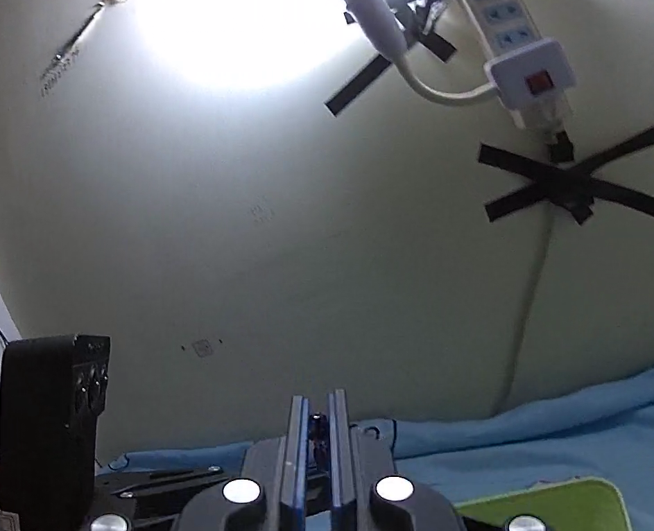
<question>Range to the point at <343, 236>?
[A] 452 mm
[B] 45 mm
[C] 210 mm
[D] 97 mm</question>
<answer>A</answer>
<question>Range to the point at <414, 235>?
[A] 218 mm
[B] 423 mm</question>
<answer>B</answer>
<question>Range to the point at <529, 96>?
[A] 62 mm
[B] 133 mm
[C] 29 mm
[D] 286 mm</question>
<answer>D</answer>
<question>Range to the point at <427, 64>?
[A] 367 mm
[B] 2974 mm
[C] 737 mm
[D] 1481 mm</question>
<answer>A</answer>
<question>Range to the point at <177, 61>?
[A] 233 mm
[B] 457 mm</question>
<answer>B</answer>
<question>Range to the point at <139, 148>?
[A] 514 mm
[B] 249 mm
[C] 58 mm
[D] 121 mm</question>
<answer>A</answer>
